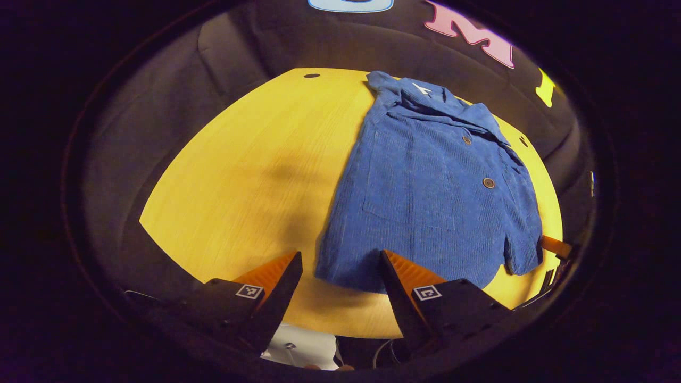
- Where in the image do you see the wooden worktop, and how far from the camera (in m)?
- column 256, row 181, 0.198 m
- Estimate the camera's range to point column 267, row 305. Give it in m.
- 0.065 m
